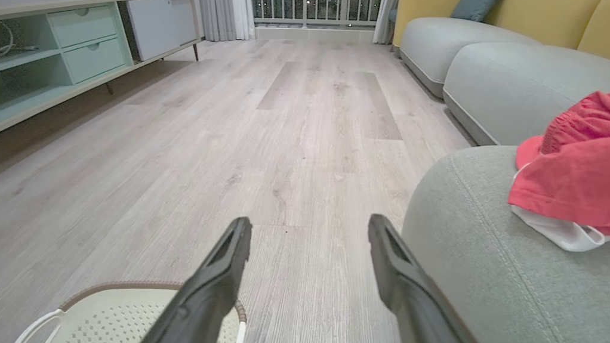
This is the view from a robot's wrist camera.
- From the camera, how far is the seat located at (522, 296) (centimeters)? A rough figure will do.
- about 27 cm
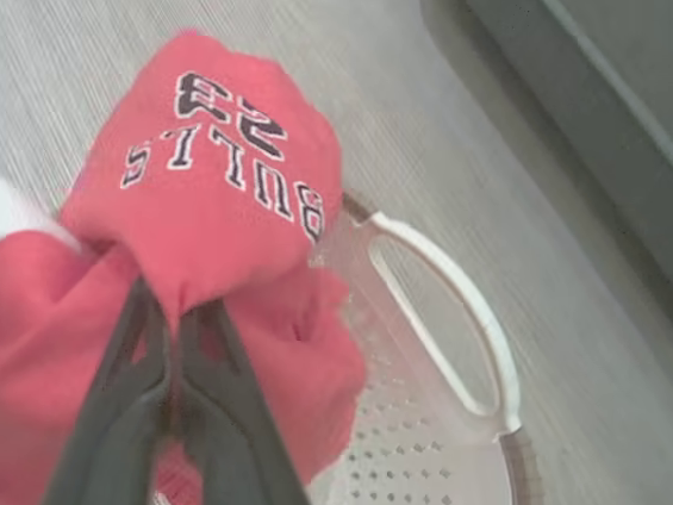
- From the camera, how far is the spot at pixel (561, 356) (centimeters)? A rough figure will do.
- about 54 cm
